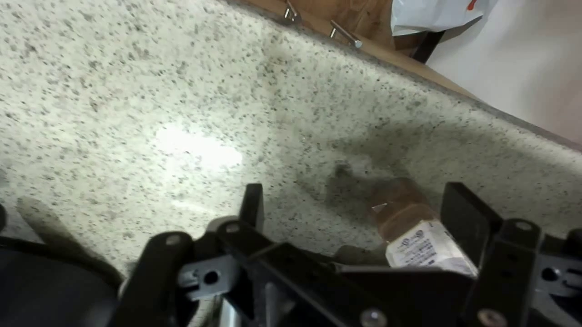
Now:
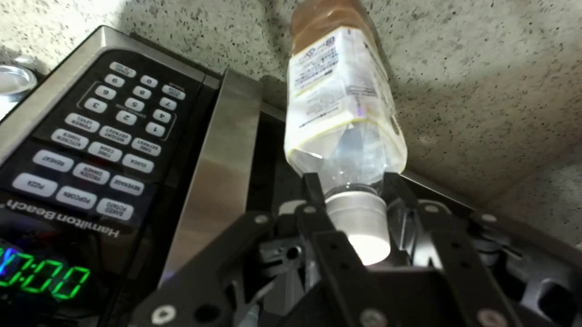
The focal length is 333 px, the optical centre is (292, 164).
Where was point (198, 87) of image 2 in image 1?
hidden
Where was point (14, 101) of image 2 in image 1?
hidden
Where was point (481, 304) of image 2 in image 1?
on the gripper
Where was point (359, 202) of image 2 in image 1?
out of view
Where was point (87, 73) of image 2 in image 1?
hidden
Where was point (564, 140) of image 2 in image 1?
out of view
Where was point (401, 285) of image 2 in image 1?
on the gripper
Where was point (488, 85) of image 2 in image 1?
hidden
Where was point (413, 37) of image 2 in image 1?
hidden
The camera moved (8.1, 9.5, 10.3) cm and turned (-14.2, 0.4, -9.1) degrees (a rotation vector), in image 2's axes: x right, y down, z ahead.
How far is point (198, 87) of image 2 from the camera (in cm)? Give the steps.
Same point in image 1: hidden, so can't triangulate
Depth ≈ 27.9 cm
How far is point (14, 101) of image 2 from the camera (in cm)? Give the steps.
Same point in image 1: hidden, so can't triangulate
Depth ≈ 31.0 cm
